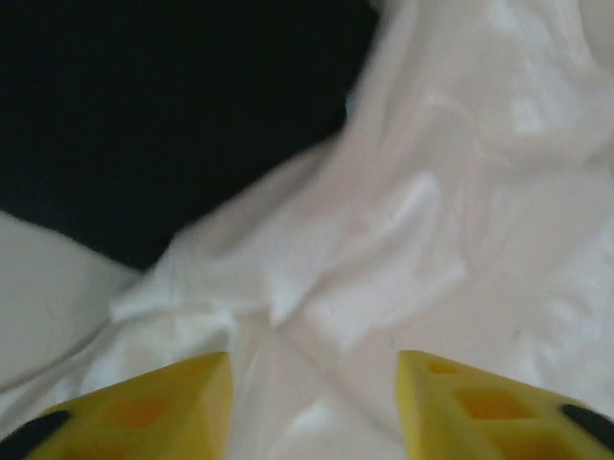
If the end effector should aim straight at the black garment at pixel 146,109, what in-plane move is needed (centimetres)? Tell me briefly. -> You'd go 4.9 centimeters to the left and 5.6 centimeters up.
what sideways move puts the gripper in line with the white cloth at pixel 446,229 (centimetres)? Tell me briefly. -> That's 8.1 centimeters to the right.
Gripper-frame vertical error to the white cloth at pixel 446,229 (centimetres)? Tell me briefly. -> Move the gripper 2.6 centimeters down.
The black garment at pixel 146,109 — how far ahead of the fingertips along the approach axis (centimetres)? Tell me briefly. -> 4.3 centimeters in the pointing direction.
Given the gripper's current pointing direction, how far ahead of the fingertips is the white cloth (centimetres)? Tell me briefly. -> 13.5 centimeters more.
